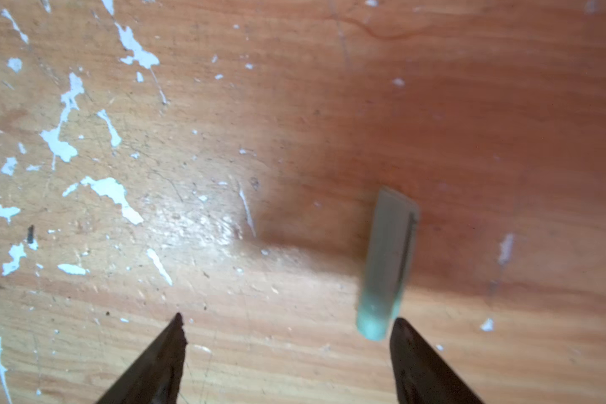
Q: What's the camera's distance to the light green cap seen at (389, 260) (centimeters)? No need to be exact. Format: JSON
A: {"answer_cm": 11}
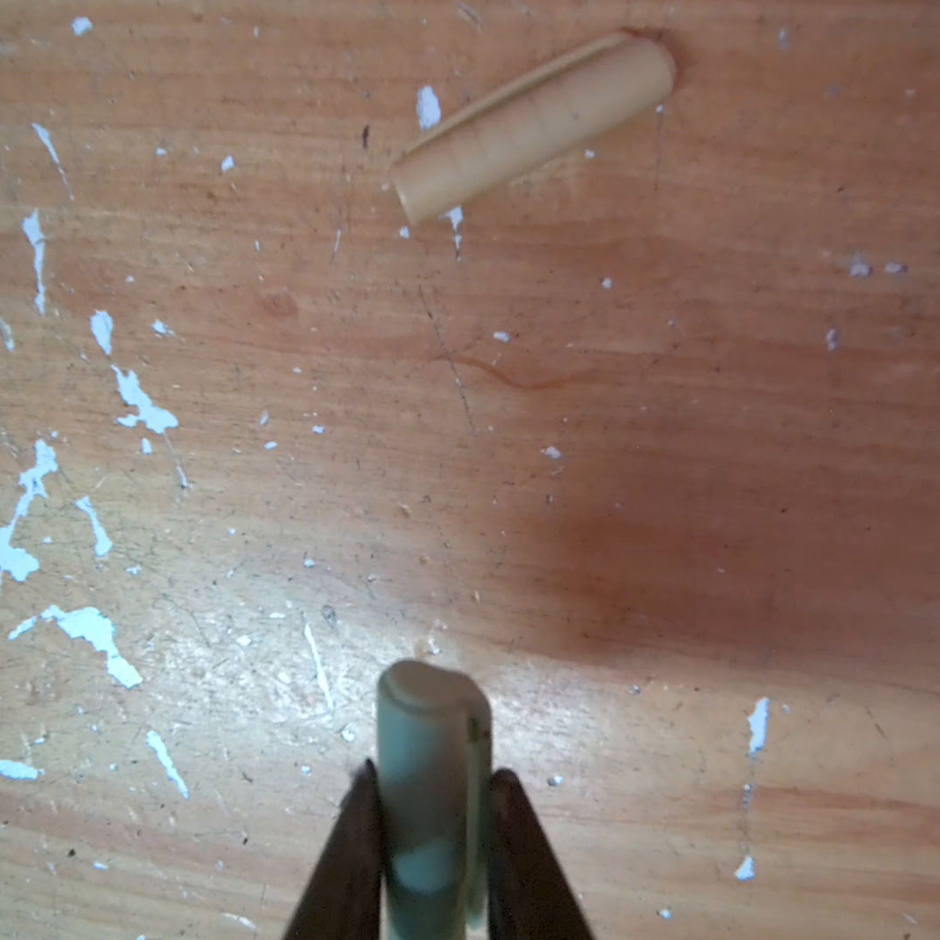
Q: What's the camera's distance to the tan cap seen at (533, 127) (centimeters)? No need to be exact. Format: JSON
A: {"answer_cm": 12}
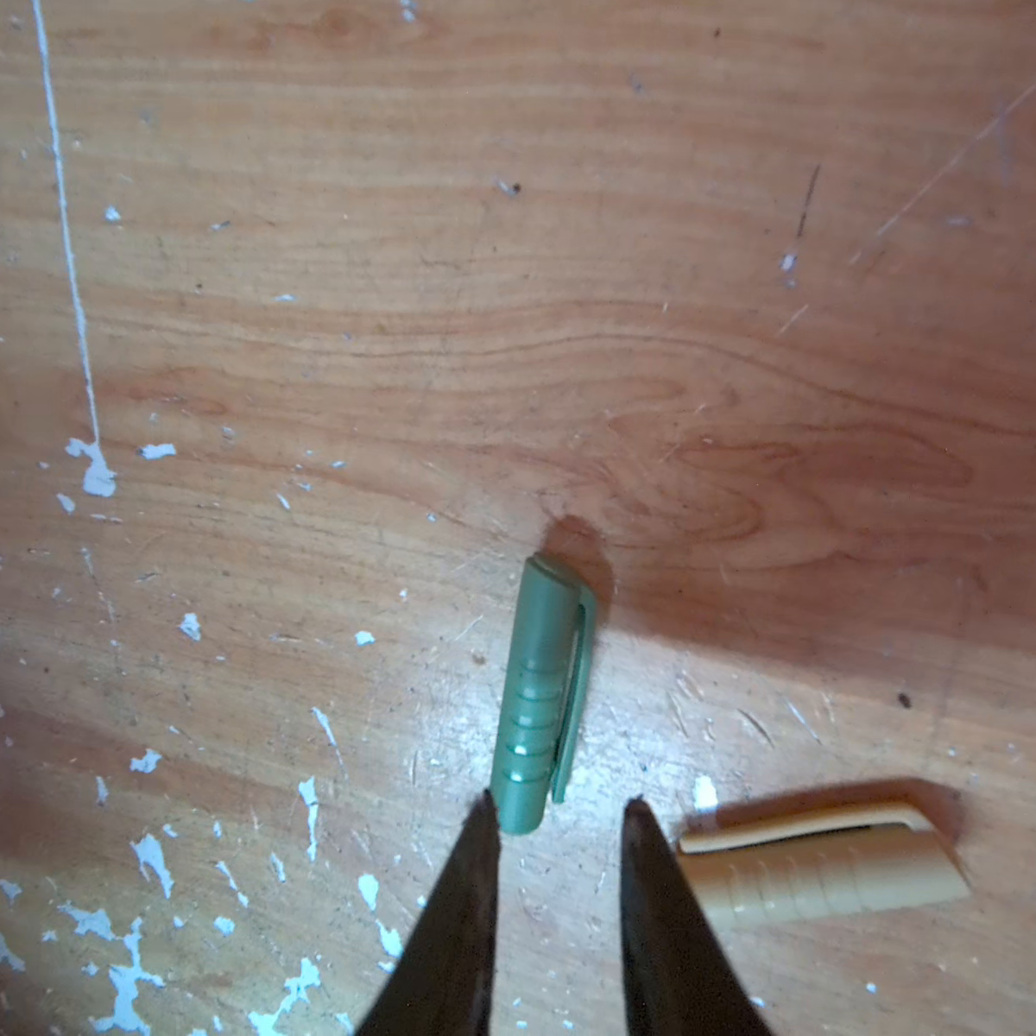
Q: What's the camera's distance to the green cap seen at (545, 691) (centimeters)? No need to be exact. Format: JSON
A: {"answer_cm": 12}
